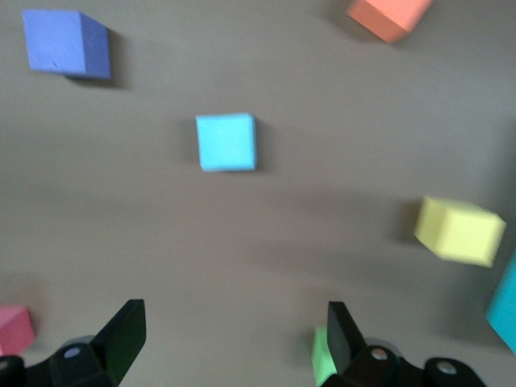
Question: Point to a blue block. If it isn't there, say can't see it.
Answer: (226, 143)

